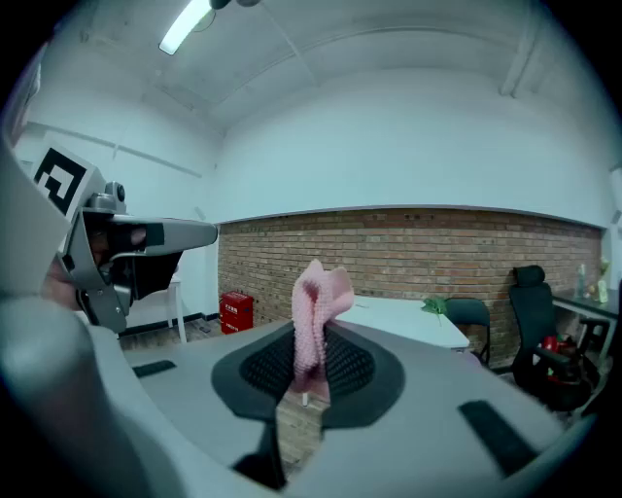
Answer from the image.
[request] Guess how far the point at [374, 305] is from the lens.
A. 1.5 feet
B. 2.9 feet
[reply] B
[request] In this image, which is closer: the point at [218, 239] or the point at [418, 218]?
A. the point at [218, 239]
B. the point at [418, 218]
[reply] B
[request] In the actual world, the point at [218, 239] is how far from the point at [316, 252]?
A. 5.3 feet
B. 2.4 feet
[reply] A
